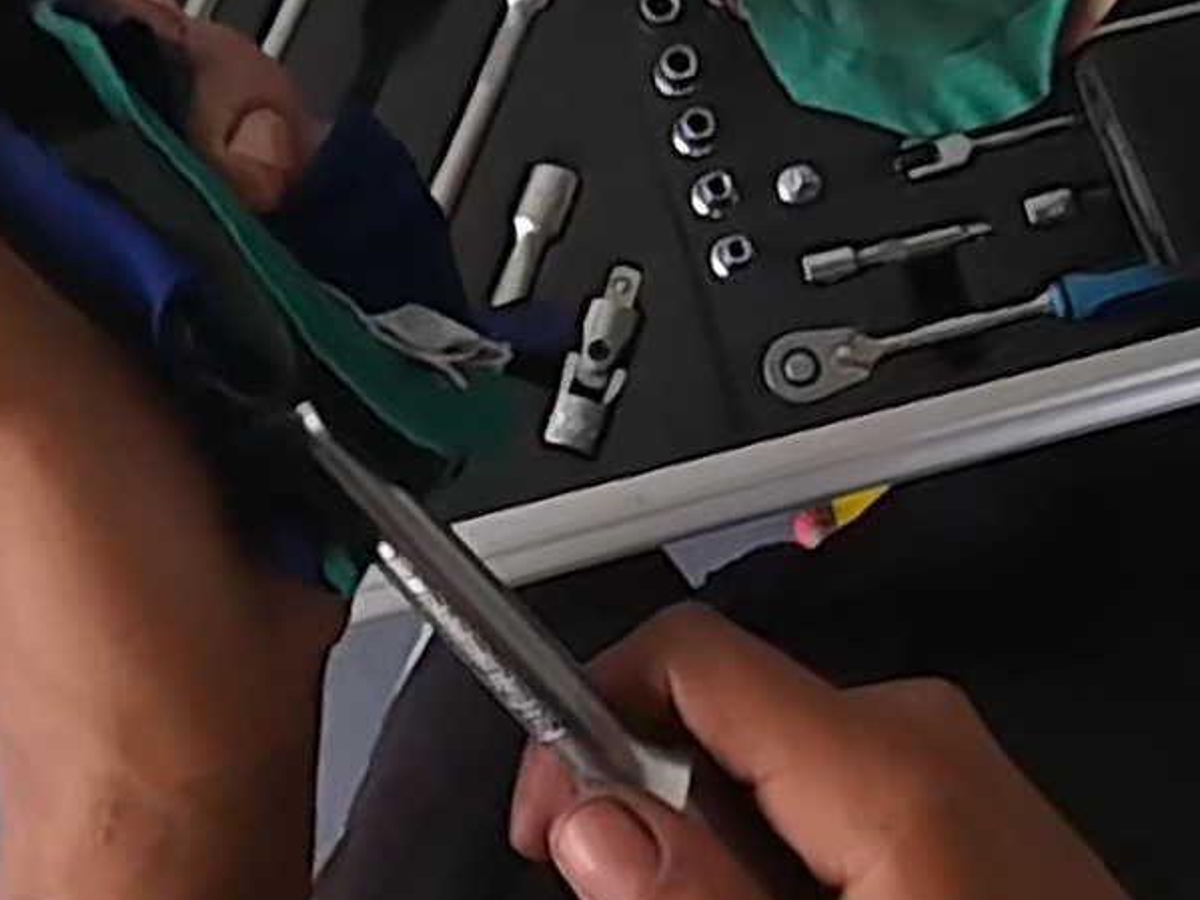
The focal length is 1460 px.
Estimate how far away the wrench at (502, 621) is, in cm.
24.7
